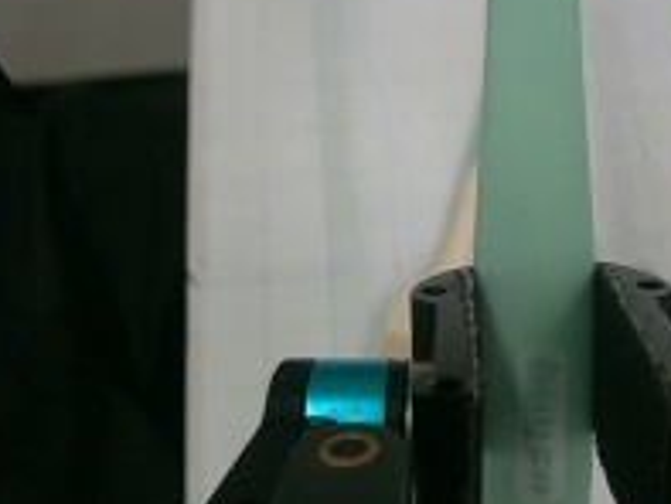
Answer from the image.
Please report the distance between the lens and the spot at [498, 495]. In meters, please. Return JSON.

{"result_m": 0.088}

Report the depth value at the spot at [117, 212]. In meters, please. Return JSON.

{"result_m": 0.437}

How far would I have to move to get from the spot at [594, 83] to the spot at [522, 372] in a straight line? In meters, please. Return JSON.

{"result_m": 0.221}

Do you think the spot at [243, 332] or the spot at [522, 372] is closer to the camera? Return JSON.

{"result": "spot at [522, 372]"}

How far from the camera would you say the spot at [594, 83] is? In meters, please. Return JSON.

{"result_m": 0.280}

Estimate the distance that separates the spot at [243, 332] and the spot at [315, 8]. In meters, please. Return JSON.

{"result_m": 0.138}

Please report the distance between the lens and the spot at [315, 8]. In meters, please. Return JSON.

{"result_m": 0.314}

